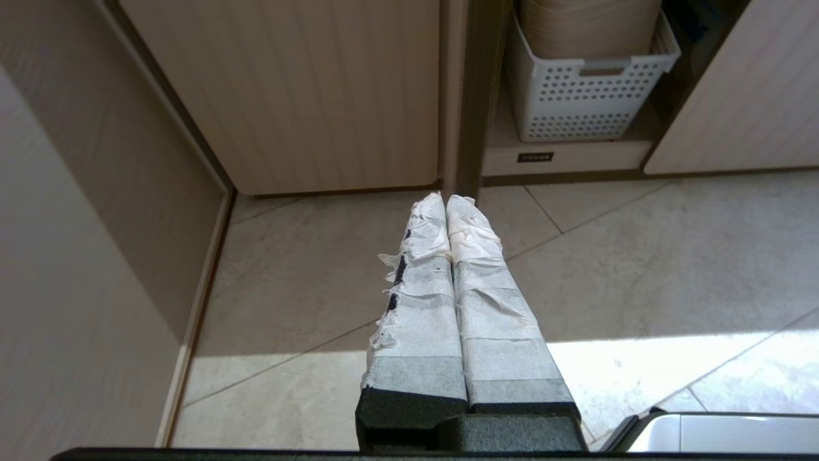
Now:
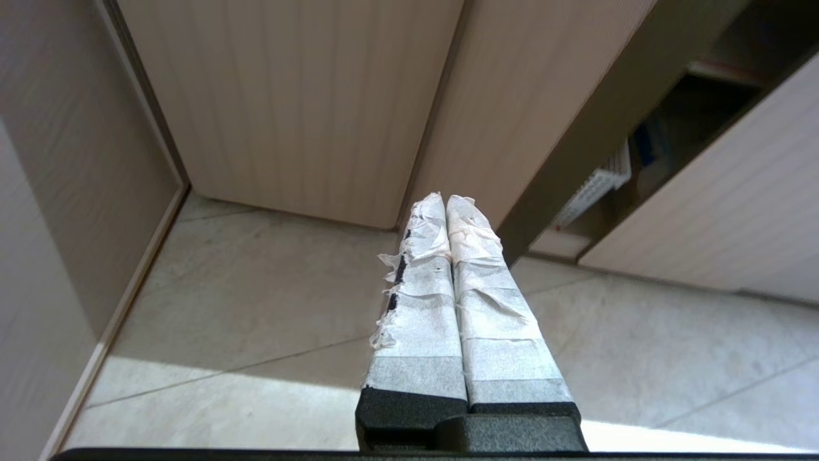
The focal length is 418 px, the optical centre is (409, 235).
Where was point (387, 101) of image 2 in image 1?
[393, 30]
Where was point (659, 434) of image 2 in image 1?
[791, 334]
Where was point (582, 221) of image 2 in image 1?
[640, 121]
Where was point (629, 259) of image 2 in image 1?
[703, 152]
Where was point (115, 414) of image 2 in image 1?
[210, 409]
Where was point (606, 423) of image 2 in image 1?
[721, 334]
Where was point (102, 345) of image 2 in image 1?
[185, 347]
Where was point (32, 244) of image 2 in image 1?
[96, 247]
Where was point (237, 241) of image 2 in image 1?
[289, 231]
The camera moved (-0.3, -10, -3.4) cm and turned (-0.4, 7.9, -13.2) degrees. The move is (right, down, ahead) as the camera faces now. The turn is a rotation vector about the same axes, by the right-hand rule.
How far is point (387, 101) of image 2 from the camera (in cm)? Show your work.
Match in image 1: (393, 30)
Lens distortion: small
Corrected for the turn = (393, 30) rotated by (0.4, -7.9, 13.2) degrees = (383, 20)
Disparity in y = 20 - 101 = -81 px
Pixels from centre = 20 - 235 = -215 px
Depth = (focal length * move down - pixels from centre * move ahead) / disparity = (418 * (-10) - (-215) * (-3.4)) / (-81) = (-4180 - 731) / (-81) = -4911 / (-81) = 60.6 cm
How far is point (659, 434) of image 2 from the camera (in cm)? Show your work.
Match in image 1: (791, 334)
Lens distortion: small
Corrected for the turn = (791, 334) rotated by (0.4, -7.9, 13.2) degrees = (669, 391)
Disparity in y = 391 - 434 = -43 px
Pixels from centre = 391 - 235 = 156 px
Depth = (focal length * move down - pixels from centre * move ahead) / disparity = (418 * (-10) - 156 * (-3.4)) / (-43) = (-4180 - (-530.4)) / (-43) = -3649.6 / (-43) = 84.9 cm
